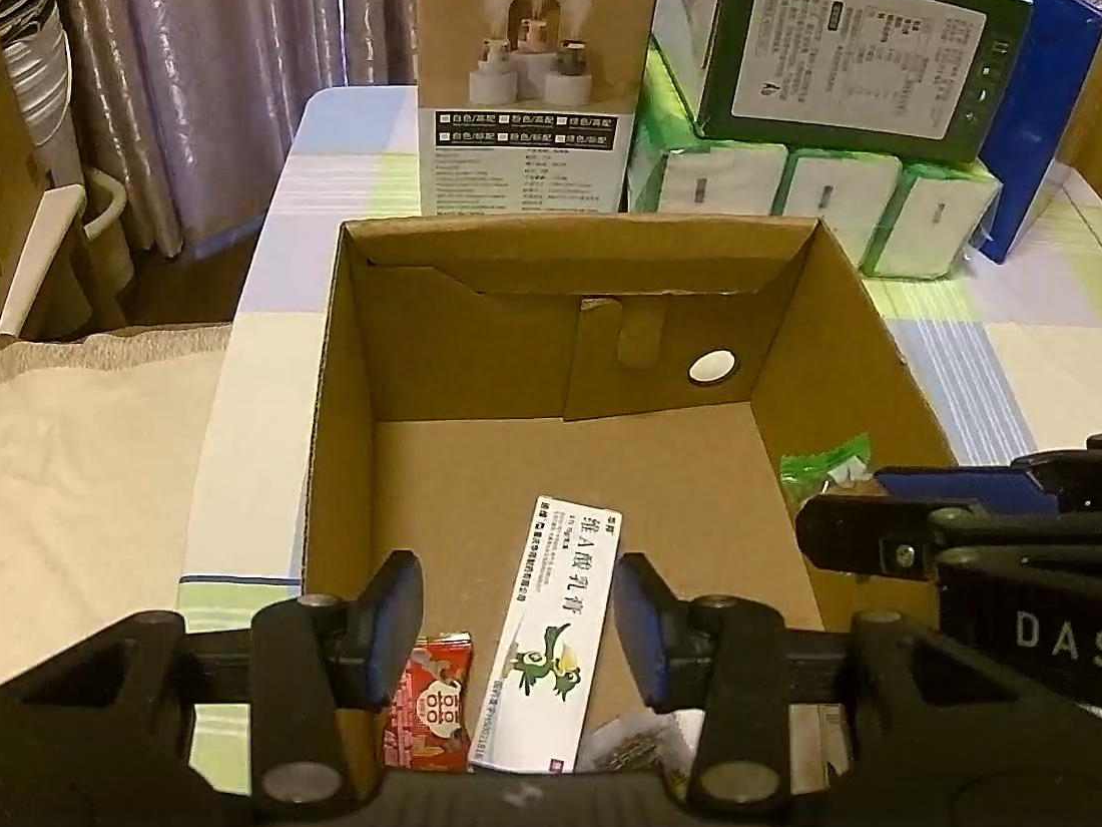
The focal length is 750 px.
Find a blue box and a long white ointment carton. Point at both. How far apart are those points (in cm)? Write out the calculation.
Blue box: at (1044, 92), depth ~ 41.0 cm
Long white ointment carton: at (548, 629), depth ~ 29.0 cm
Gap in the image plane ~ 47.6 cm
Depth gap = 41.0 - 29.0 = 12.0 cm
Distance = sqrt(gap in the image plane**2 + depth gap**2) = sqrt(47.6**2 + 12.0**2) = 49.1 cm
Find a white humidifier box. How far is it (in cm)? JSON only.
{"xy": [533, 72], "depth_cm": 40.6}
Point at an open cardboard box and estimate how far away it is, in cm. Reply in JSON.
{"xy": [864, 313], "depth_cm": 28.3}
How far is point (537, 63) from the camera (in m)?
0.402
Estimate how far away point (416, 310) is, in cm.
32.8
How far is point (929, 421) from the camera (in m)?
0.244
